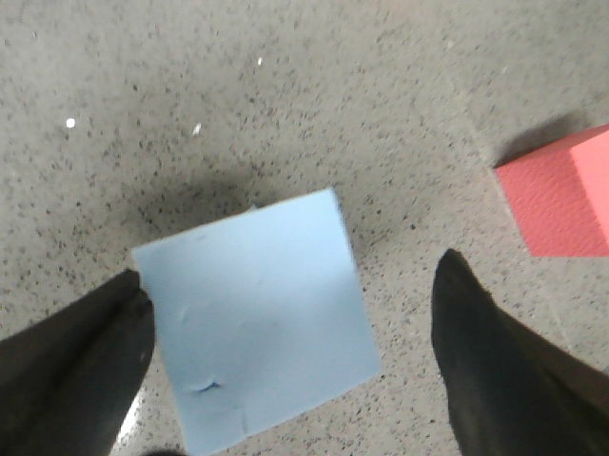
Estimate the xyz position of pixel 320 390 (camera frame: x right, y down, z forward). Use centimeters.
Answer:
(0.4, 5.3, 13.6)

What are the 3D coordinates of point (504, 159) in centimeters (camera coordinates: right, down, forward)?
(12.6, -3.0, 29.5)

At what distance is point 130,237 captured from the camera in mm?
238

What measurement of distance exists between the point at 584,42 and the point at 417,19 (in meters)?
0.125

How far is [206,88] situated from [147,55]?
3.4cm

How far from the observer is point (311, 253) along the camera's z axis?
0.456 feet

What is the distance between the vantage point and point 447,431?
0.887ft

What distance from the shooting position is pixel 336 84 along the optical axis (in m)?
0.275

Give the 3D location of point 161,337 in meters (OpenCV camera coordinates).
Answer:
(-0.039, 0.035, 0.126)

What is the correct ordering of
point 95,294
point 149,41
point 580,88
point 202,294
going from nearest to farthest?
point 95,294 < point 202,294 < point 149,41 < point 580,88

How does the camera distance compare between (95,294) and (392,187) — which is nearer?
(95,294)

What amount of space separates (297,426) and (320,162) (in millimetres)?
144

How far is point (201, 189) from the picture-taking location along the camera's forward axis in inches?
9.81

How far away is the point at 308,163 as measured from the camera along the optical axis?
0.873 feet

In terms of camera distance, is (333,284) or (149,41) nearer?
(333,284)

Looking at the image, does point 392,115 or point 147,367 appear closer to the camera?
point 147,367

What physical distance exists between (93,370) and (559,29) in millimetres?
348

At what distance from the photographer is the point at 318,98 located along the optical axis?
27.1 cm

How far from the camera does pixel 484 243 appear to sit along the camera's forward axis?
0.286m

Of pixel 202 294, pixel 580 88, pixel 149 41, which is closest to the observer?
pixel 202 294

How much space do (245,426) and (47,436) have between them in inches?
2.77

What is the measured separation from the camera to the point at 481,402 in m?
0.088
